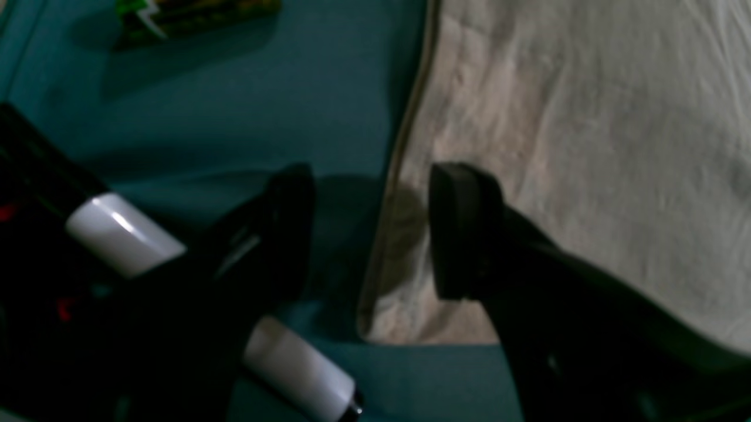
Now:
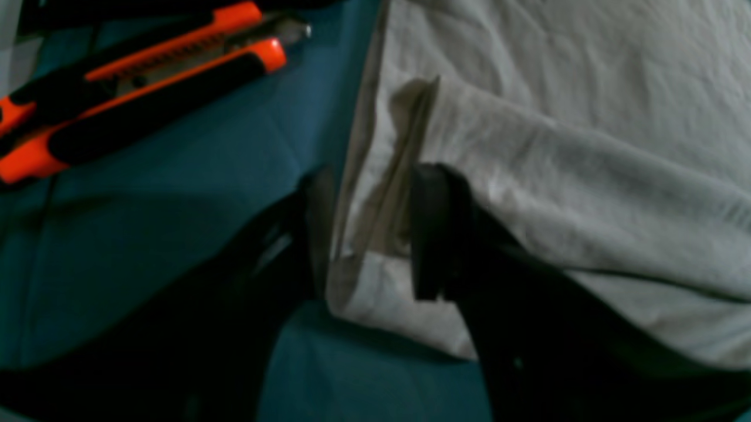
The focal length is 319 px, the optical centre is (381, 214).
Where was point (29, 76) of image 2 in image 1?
out of view
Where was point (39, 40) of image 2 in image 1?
out of view
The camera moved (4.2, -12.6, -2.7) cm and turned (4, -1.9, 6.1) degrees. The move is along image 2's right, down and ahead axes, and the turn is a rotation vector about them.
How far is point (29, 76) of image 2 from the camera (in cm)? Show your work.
In image 1: out of view, so can't triangulate
Depth by eye ≈ 13.8 cm
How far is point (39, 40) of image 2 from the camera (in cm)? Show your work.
In image 1: out of view, so can't triangulate
Depth by eye ≈ 13.9 cm
